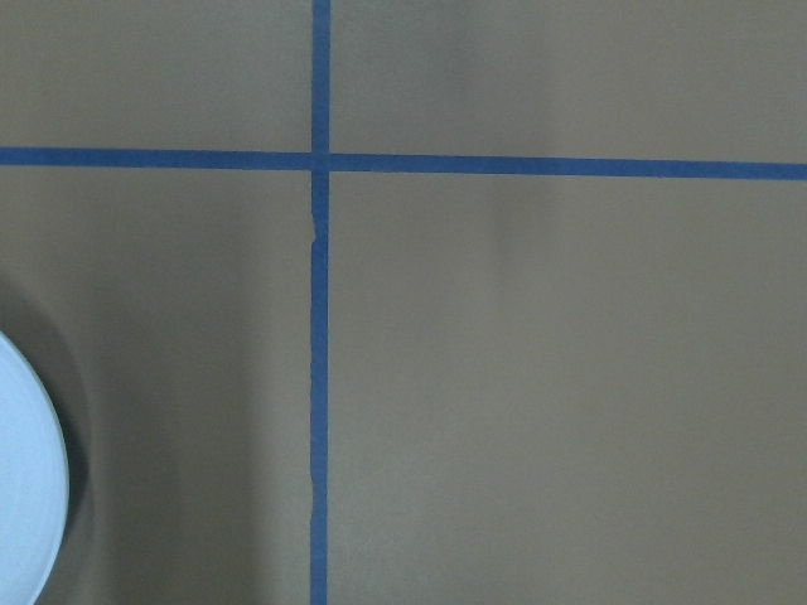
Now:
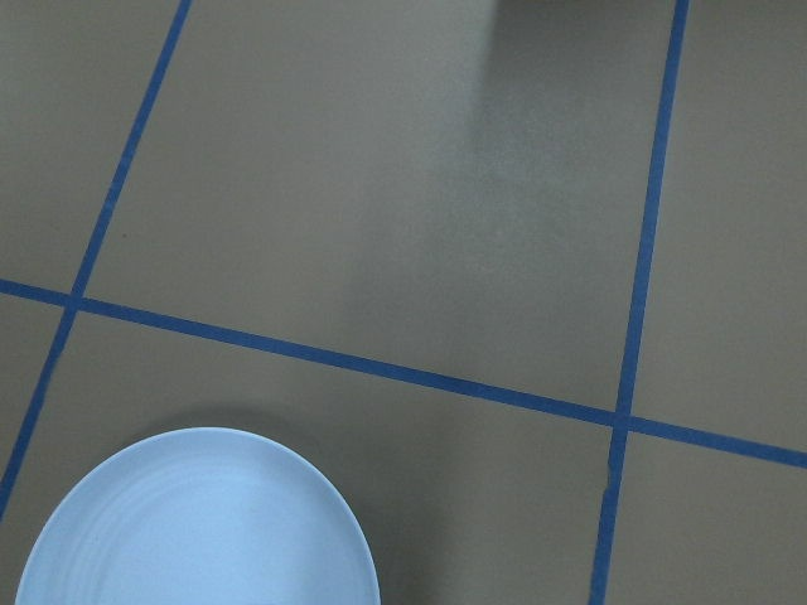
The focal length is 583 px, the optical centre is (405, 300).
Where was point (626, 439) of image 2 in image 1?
[328, 181]
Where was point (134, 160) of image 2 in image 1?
out of view
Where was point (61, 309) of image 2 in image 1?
out of view
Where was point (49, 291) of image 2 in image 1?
out of view
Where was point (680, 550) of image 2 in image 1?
[404, 290]
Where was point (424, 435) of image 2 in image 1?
[90, 226]
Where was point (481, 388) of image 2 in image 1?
[148, 156]
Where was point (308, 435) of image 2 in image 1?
out of view
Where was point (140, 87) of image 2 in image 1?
out of view
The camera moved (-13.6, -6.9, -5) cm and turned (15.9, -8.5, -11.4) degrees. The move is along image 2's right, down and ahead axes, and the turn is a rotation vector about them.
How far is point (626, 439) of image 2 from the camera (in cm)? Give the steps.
Same point in image 1: (328, 181)
Lens distortion: small
Corrected for the turn = (328, 181) rotated by (-15.9, 8.5, 11.4) degrees = (424, 340)
Disparity in x = 424 - 626 = -202 px
Pixels from centre = 424 - 405 = 19 px
Depth = (focal length * move right - pixels from centre * move ahead) / disparity = (583 * (-13.6) - 19 * (-5)) / (-202) = (-7928.8 - (-95)) / (-202) = -7833.8 / (-202) = 38.8 cm
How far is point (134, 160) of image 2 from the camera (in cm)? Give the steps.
Same point in image 1: out of view, so can't triangulate
Depth by eye ≈ 46.0 cm
